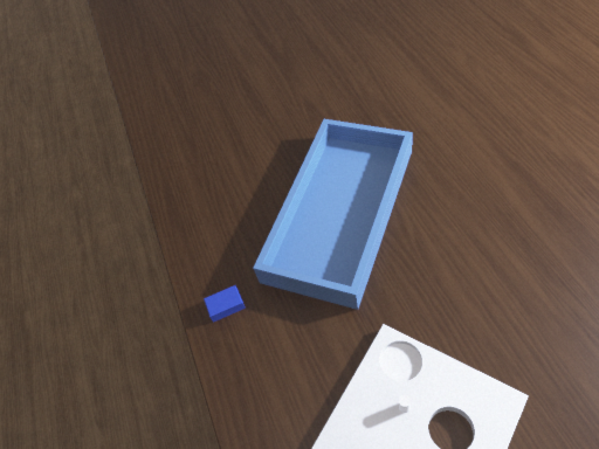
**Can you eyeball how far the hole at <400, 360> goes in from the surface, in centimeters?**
0.7 cm.

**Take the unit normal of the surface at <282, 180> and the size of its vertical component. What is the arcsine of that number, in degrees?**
90°.

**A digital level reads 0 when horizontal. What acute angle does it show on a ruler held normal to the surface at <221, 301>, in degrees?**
90°.

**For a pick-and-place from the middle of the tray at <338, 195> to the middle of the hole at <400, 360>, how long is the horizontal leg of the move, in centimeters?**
21.0 cm.

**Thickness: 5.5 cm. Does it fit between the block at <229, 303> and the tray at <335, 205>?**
No.

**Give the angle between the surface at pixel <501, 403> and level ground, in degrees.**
0°.

